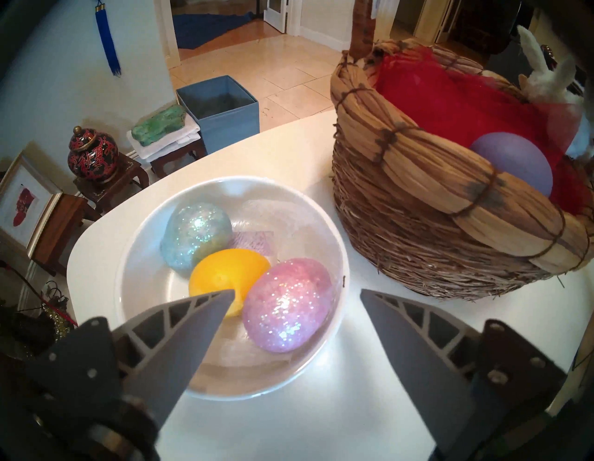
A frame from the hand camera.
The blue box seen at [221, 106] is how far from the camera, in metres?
roughly 1.317 metres
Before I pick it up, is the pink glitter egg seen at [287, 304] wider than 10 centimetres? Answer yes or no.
no
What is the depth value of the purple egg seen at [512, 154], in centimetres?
roughly 8.9 centimetres
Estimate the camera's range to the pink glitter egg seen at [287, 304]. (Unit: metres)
roughly 0.112 metres
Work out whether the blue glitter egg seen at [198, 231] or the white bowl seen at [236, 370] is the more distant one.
the blue glitter egg
